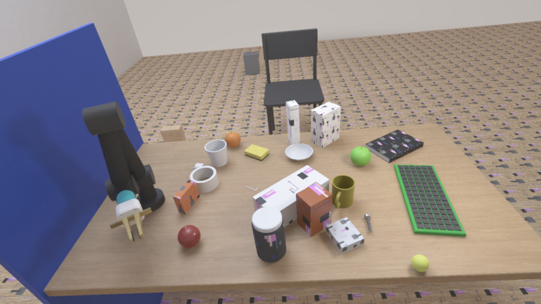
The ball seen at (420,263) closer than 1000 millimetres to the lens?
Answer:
yes
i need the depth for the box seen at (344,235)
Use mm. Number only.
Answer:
787
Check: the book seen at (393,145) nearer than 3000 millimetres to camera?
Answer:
yes
